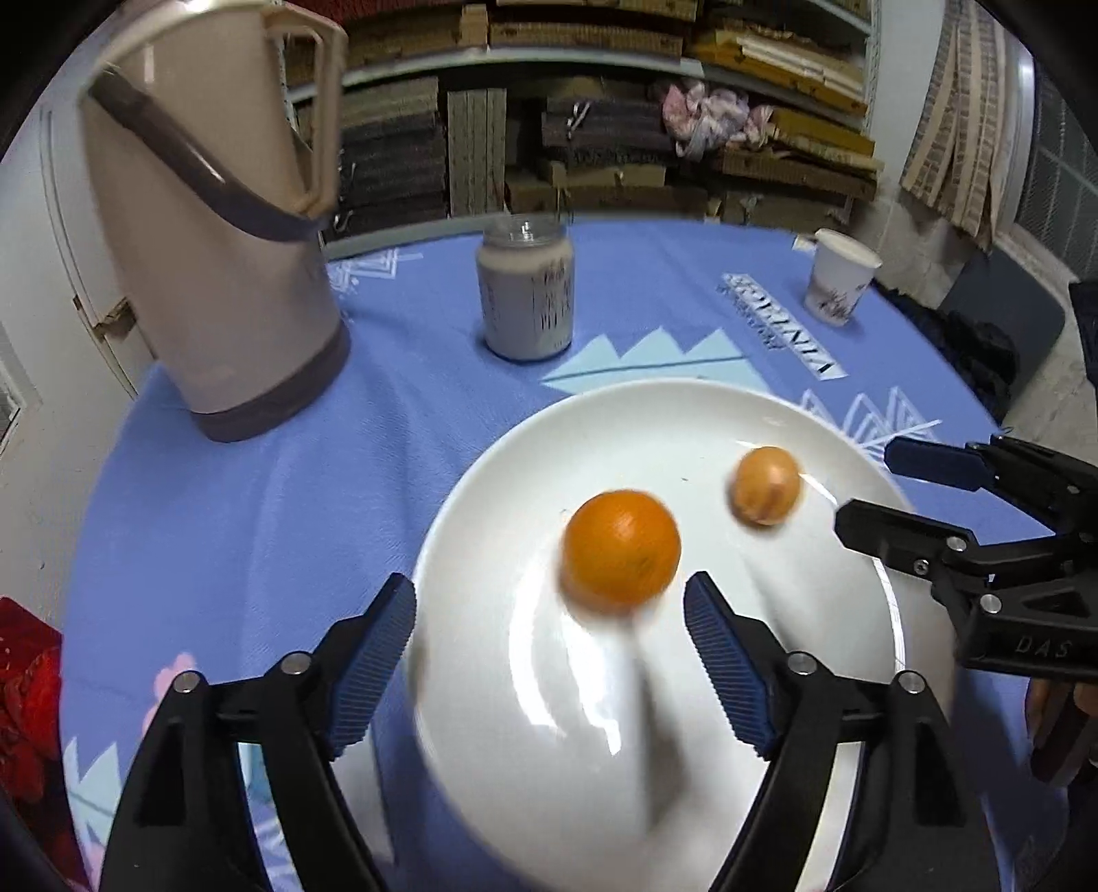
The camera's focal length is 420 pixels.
> Please state where the paper cup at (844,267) is relative to the camera as three numbers (x, y, z) in centimetres, using axes x right, y down, z forward.
(28.0, -19.1, 29.8)
> Suppose the camera sits at the origin with axes x right, y down, z forward. Where, in centimetres, is the beige thermos jug?
(-18.8, -12.4, 15.9)
